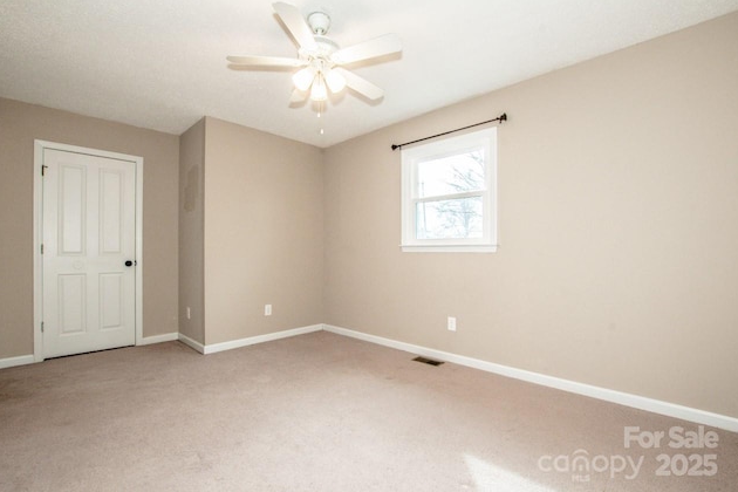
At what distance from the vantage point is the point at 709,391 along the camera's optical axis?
206cm

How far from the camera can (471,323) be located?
10.3ft

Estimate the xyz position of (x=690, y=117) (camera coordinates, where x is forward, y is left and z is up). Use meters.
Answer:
(2.14, -2.04, 0.81)

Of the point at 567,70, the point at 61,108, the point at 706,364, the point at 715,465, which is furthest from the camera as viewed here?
the point at 61,108

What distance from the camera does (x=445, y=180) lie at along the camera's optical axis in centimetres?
346

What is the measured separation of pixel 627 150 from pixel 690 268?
87cm

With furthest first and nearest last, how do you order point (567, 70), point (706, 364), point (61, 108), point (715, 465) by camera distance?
point (61, 108), point (567, 70), point (706, 364), point (715, 465)

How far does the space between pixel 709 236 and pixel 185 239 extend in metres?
4.72

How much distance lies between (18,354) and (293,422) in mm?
3079

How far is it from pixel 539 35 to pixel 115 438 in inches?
143

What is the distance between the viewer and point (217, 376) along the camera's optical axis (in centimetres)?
293

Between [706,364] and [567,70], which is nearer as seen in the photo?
[706,364]

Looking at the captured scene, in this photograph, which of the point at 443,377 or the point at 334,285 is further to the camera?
the point at 334,285

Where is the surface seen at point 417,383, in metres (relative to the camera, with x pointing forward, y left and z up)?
(2.75, -0.40, -1.12)

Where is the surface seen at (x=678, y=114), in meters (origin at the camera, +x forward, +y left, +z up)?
(2.17, -2.00, 0.85)

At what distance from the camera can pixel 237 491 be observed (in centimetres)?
151

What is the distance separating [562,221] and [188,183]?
3955mm

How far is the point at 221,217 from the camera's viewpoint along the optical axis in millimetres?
3738

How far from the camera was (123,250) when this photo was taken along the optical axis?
388 cm

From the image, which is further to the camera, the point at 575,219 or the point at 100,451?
the point at 575,219

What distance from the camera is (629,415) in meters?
2.19

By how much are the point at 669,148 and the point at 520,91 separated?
1153mm

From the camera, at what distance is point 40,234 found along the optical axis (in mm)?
3363
